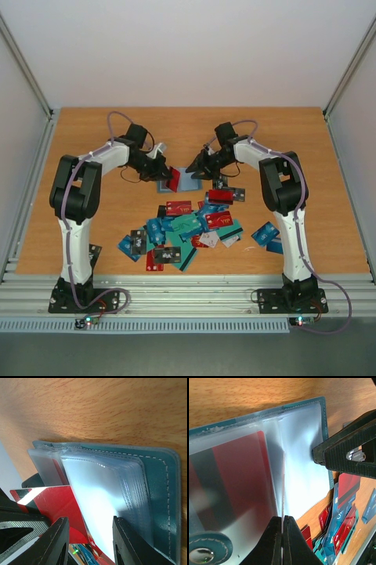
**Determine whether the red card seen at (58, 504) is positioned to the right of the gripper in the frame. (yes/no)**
no

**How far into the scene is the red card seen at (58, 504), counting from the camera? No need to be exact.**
about 13 cm

